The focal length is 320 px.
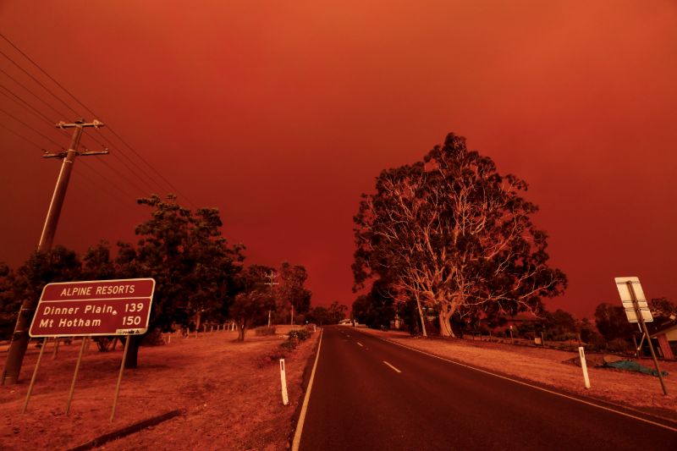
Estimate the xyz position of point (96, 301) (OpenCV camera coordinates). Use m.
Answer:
(-6.70, 2.10, 8.76)

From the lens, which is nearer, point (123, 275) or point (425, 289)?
point (123, 275)

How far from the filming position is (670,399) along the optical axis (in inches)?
368

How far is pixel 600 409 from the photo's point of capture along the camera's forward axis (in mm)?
7941

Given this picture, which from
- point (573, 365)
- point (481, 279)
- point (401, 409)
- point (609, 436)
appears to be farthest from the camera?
point (481, 279)

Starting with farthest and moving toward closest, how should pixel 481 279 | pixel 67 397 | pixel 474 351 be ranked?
pixel 481 279 > pixel 474 351 > pixel 67 397

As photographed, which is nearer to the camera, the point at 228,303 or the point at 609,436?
the point at 609,436

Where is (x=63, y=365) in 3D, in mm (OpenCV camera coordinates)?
(-14686, 7467, 16953)

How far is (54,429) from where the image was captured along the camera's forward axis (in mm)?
7012

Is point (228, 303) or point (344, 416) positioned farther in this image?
point (228, 303)

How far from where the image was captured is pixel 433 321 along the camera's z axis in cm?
4775

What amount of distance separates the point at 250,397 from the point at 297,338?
26.1 metres

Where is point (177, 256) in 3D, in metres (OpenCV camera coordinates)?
(-7.76, 1.51, 15.26)

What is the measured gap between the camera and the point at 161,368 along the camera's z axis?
16.2m

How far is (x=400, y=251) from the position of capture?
130 feet

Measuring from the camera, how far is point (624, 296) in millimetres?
10977

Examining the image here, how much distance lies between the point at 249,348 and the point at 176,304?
1493 centimetres

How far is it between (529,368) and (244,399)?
43.4 ft

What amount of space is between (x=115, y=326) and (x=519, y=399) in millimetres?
11106

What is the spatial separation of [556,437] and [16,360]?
17.3 m

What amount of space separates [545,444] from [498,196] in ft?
113

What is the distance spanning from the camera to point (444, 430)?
631 cm

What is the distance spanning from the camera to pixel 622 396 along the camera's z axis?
955 cm
